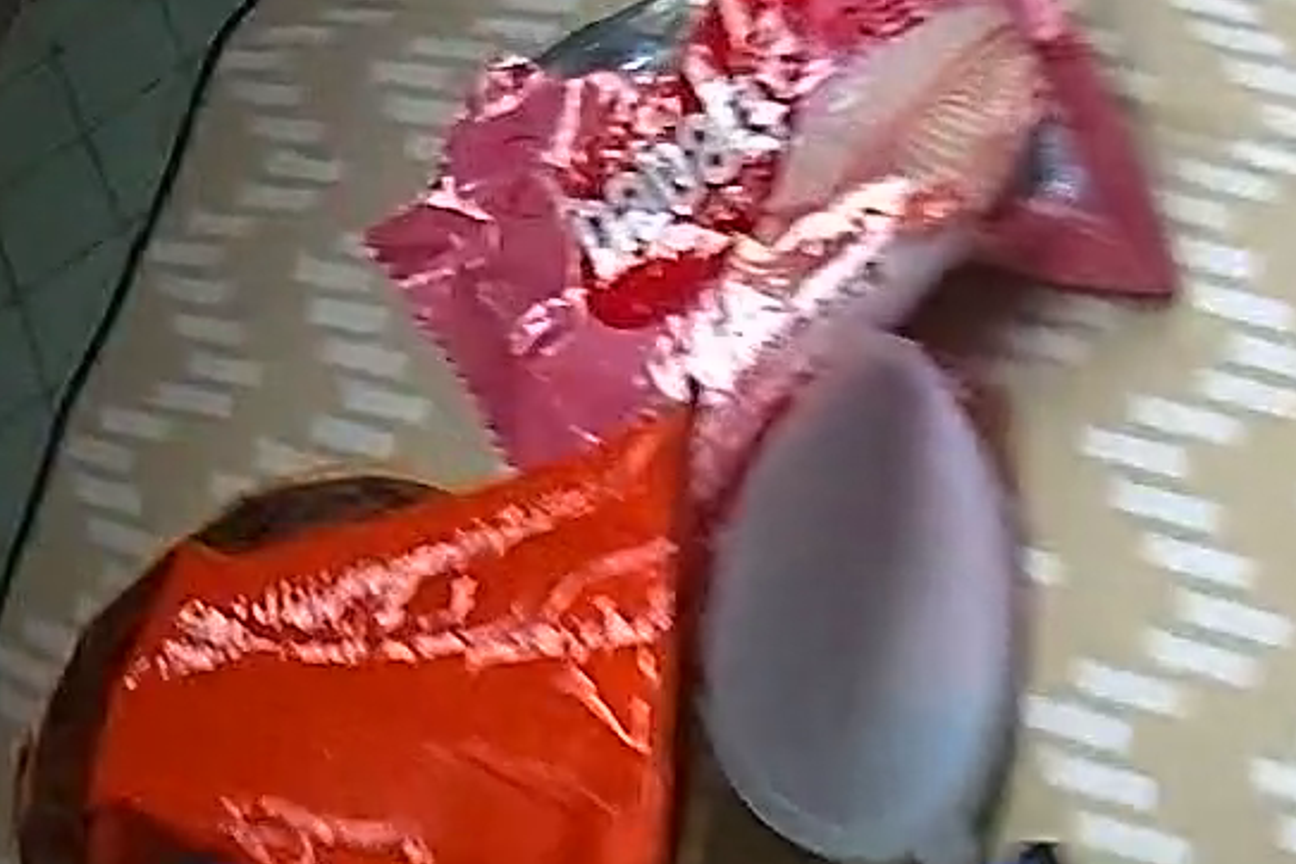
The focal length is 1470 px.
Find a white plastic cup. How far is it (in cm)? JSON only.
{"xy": [869, 559], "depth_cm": 19.7}
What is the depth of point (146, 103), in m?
0.280
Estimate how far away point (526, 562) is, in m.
0.170
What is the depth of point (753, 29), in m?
0.197
